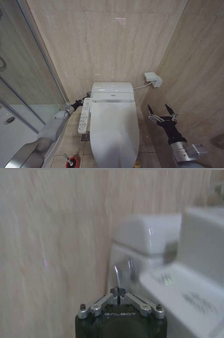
Camera distance of the spot at pixel 5,252? Answer in a sentence. Answer: The depth at the spot at pixel 5,252 is 248 millimetres.
Can you tell how far the back wall seen at 52,240 is from the camera? Answer in a sentence. Answer: The back wall seen at 52,240 appears at a camera distance of 291 millimetres.
What's the range from the camera to the spot at pixel 46,324? Answer in a sentence. Answer: The distance between the lens and the spot at pixel 46,324 is 312 millimetres.
Give me the depth of the spot at pixel 217,268. Answer in a sentence. Answer: The depth of the spot at pixel 217,268 is 151 millimetres.
Quick one: depth of the spot at pixel 34,297? Answer in a sentence. Answer: The distance from the camera to the spot at pixel 34,297 is 289 millimetres.
